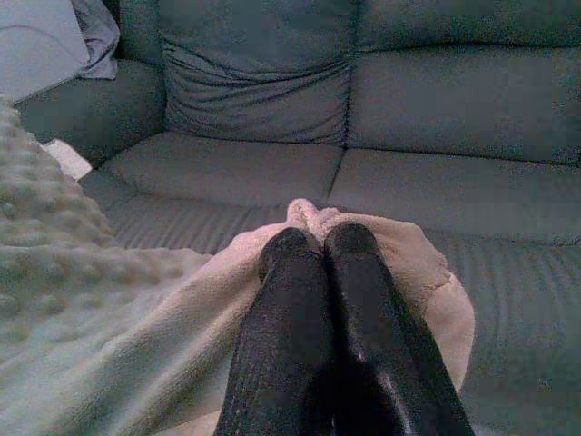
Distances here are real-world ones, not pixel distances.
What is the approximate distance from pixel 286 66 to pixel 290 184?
338 mm

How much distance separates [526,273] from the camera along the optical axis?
549 mm

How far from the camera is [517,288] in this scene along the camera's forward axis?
52.7 cm

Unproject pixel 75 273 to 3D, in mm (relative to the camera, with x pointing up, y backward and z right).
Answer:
(-21, -130, -76)

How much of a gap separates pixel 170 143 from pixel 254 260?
37.69 inches

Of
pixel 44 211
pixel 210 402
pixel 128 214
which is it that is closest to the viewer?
pixel 210 402

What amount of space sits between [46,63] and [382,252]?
1.033 meters

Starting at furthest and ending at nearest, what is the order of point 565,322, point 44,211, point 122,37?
point 122,37 → point 565,322 → point 44,211

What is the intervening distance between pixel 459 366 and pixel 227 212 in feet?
2.106

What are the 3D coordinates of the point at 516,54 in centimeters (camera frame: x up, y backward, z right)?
(36.8, -85.7, 51.8)

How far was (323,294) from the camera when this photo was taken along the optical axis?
2.64 inches

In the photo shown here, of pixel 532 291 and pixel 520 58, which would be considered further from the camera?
pixel 520 58

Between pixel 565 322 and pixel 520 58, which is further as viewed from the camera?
pixel 520 58

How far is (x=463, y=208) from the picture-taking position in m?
0.699

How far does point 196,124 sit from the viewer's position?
3.333 feet

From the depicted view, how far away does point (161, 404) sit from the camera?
0.270ft

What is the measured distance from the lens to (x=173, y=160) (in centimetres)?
89.9

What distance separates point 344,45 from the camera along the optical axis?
0.943m

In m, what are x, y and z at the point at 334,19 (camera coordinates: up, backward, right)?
(0.475, -0.905, 0.104)

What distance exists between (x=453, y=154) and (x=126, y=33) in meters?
0.975

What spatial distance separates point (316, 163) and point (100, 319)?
78.8 centimetres

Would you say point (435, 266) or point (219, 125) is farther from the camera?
point (219, 125)

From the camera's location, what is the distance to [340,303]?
6.6cm
